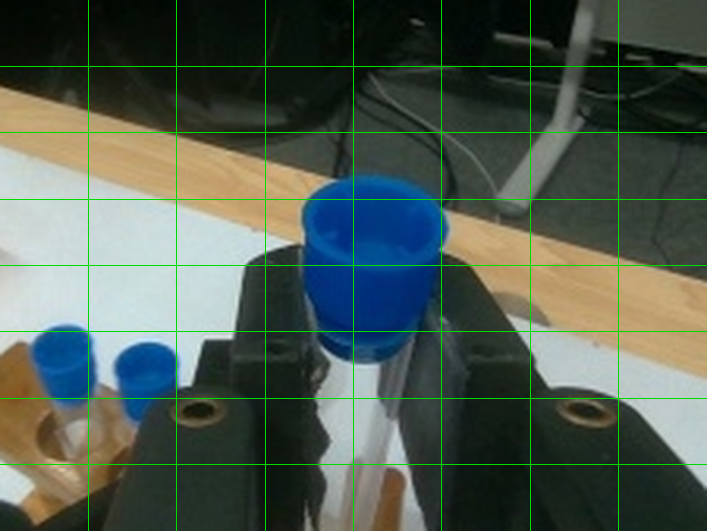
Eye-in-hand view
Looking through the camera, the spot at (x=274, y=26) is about 152 centimetres away.
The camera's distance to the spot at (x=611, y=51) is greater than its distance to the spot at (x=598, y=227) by 58 centimetres.
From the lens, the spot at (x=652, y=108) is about 183 centimetres away.
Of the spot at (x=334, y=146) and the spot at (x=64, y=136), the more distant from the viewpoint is the spot at (x=334, y=146).
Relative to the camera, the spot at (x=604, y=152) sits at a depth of 167 centimetres.
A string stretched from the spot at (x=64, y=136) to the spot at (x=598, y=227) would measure 117 centimetres.
